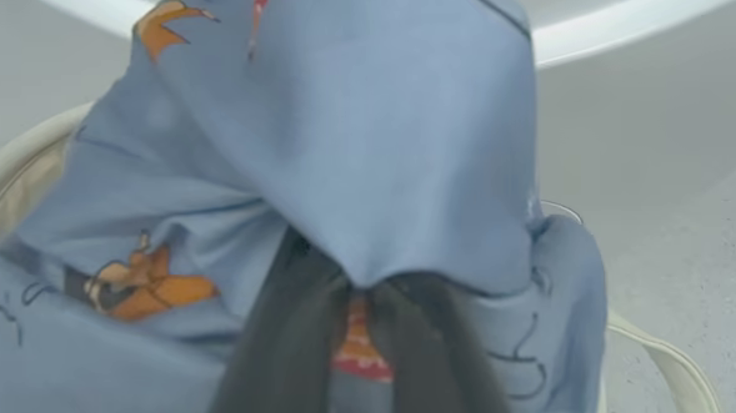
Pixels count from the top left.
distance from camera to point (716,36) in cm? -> 28.4 centimeters
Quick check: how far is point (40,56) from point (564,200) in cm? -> 33.5 centimeters
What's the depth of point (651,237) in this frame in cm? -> 59.9 centimeters
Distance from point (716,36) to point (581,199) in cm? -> 16.2 centimeters
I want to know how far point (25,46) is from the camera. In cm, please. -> 29.9 centimeters
